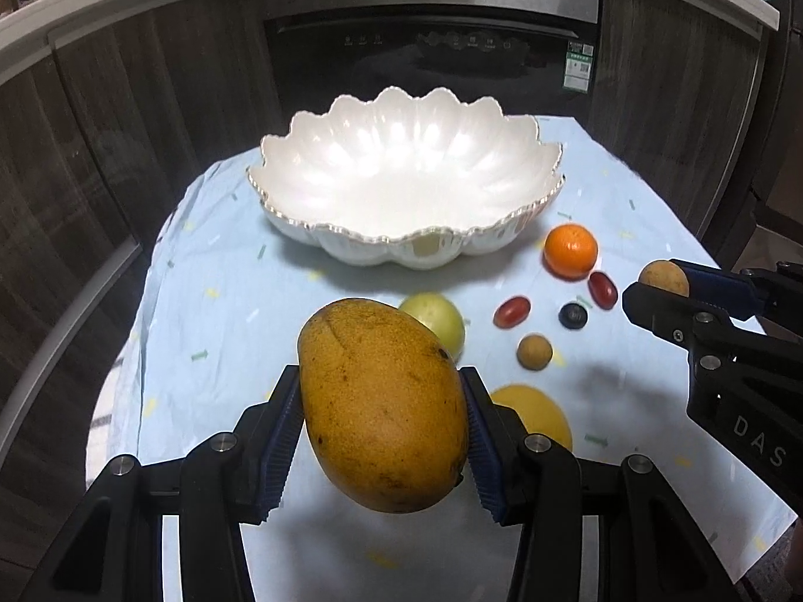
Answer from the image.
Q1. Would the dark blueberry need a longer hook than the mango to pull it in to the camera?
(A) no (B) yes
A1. B

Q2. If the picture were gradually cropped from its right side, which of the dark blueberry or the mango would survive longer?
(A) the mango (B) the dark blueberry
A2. A

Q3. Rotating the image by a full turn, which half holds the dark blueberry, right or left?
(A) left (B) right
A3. B

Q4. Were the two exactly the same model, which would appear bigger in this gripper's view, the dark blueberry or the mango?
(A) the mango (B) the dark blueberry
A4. A

